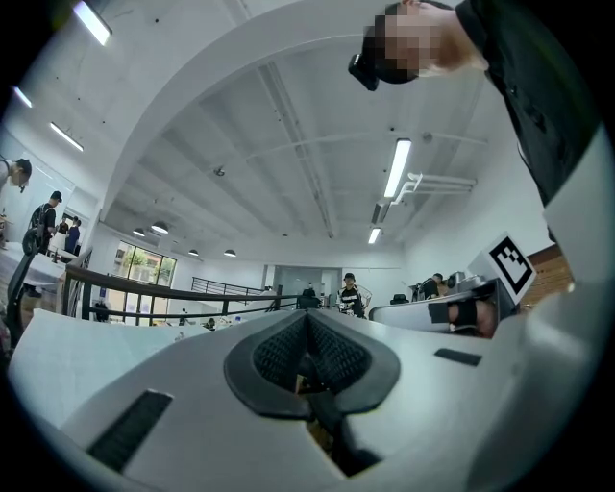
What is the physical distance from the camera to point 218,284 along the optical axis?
6.832 metres

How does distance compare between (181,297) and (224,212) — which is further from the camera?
(224,212)

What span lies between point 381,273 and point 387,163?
14.386ft

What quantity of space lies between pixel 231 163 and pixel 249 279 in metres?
5.353

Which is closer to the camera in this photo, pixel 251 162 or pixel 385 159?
pixel 385 159

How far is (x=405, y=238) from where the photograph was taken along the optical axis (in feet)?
17.070

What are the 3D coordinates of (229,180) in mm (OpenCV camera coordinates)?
(-2078, -1669, 3447)

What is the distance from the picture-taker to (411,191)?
2.029m

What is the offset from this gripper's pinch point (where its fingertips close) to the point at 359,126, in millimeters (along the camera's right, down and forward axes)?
(834, -1895, 1751)

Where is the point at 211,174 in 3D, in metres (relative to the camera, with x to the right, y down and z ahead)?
(-2.487, -1.784, 3.206)

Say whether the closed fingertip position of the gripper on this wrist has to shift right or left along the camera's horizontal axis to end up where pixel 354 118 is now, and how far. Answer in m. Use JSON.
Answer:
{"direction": "right", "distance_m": 0.715}

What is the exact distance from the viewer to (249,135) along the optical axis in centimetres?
222.6

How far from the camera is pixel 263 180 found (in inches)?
128.49

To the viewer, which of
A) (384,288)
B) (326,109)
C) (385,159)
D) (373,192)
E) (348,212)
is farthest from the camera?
(384,288)

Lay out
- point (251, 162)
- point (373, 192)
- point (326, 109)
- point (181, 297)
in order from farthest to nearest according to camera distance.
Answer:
point (373, 192), point (251, 162), point (326, 109), point (181, 297)

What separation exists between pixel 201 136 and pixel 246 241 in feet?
18.292

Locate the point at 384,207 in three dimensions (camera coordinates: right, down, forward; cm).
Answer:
(162.0, -73.2, 275.3)

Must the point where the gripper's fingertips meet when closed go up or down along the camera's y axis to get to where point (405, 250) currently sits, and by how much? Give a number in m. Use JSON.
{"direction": "down", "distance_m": 0.278}

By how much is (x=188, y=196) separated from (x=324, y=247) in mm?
5624

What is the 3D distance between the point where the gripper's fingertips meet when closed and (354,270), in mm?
6124

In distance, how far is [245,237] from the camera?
725.6 centimetres

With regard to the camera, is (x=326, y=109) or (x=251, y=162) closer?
(x=326, y=109)

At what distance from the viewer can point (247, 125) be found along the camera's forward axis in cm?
201.3

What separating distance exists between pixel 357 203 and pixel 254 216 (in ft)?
11.745

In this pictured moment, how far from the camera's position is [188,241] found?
21.340ft

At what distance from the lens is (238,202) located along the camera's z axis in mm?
4222

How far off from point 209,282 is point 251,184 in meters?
6.357
